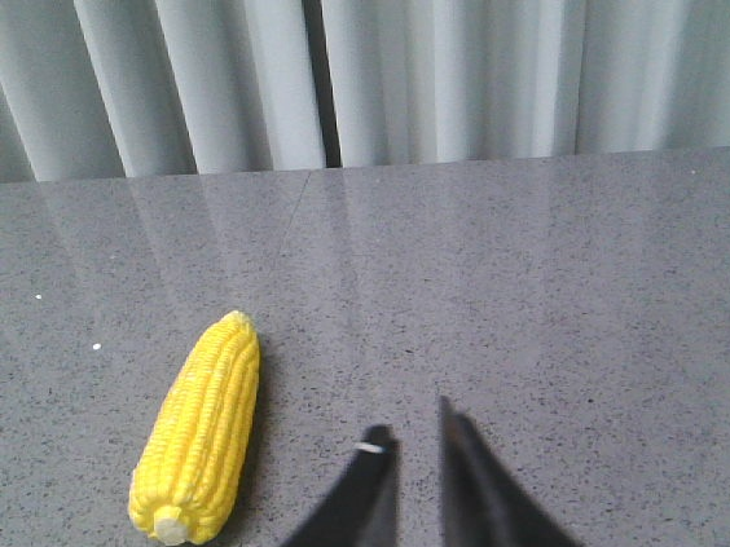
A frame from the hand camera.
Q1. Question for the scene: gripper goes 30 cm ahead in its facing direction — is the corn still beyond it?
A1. No.

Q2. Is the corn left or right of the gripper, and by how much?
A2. 11.1 cm to the left to line up with the corn.

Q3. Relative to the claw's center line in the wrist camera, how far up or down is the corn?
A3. 11.5 cm down.

